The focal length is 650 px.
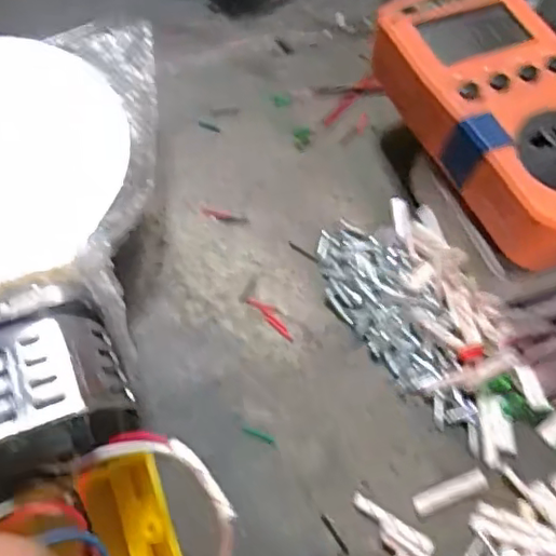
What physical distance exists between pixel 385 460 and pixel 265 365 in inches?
2.27

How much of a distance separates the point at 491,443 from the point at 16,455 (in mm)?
168

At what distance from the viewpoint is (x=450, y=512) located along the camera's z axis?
239mm

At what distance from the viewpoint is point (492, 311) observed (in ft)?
0.877

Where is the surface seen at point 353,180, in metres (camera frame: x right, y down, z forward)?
(0.036, -0.047, 0.309)

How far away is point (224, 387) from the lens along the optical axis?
25.7 centimetres

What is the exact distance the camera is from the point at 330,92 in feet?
1.095

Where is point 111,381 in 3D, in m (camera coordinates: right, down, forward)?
(-0.055, 0.034, 0.215)

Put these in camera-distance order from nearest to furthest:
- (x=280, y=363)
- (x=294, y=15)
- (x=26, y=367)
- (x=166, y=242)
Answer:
(x=26, y=367), (x=280, y=363), (x=166, y=242), (x=294, y=15)

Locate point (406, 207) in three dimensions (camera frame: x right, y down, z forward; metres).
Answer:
(0.059, -0.033, 0.296)

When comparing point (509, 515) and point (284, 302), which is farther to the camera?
point (284, 302)

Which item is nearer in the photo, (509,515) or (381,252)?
(509,515)

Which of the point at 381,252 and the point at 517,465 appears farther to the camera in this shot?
the point at 381,252

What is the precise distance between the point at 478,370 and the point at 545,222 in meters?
0.066

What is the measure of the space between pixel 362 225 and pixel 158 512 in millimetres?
151

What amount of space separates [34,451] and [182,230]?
126 mm

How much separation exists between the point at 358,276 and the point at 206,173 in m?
0.091

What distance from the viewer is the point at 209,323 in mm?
270

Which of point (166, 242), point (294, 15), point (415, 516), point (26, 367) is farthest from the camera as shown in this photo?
point (294, 15)

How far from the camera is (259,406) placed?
25.2 centimetres

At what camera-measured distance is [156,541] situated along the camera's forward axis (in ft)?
0.703

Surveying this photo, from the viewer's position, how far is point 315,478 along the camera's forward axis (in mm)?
244

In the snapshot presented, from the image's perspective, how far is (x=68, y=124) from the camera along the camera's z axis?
263mm
